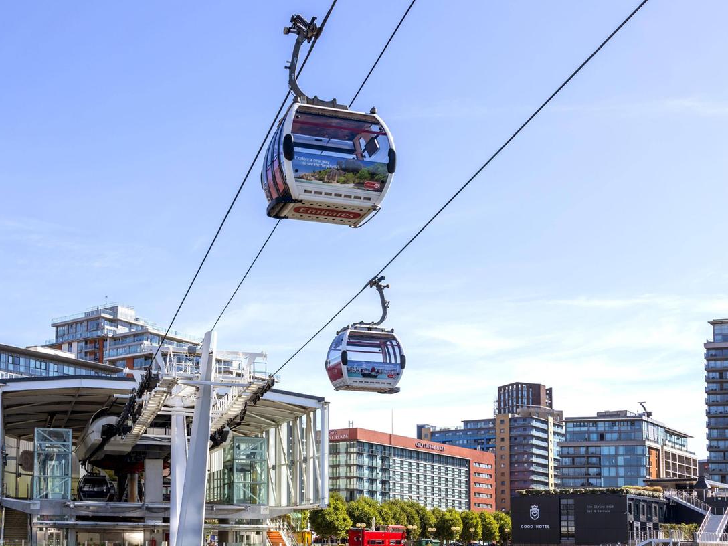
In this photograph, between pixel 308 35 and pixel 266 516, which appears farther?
pixel 266 516

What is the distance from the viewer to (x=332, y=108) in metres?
20.9

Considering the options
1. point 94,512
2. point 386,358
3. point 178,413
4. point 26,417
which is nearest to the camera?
point 386,358

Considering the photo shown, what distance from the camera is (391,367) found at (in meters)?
37.9

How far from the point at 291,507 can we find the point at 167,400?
24.4 meters

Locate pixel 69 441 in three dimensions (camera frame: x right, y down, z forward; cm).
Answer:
(-1644, 939, 6257)

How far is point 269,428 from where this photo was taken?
3033 inches

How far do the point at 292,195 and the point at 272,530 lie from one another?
62601mm

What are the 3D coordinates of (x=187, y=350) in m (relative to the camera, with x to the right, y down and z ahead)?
(-6.96, 3.08, 44.41)

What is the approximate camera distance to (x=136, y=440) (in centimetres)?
5960

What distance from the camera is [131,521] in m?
64.3

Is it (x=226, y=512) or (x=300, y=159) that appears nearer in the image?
(x=300, y=159)

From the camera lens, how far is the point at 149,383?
43366 mm

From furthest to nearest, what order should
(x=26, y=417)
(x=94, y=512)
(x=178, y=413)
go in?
(x=26, y=417) > (x=94, y=512) > (x=178, y=413)

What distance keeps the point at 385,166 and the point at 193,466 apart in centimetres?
1955

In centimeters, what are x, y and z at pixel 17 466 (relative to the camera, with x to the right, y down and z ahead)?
(-2293, 1279, 7416)

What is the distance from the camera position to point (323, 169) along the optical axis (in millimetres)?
20675

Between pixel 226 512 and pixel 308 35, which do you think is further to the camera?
pixel 226 512

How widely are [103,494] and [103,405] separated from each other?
22.8 feet

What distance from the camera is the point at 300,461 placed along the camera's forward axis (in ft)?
233

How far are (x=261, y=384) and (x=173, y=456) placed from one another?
5.26m

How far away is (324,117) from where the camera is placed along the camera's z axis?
819 inches

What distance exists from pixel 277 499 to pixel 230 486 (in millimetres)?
14030
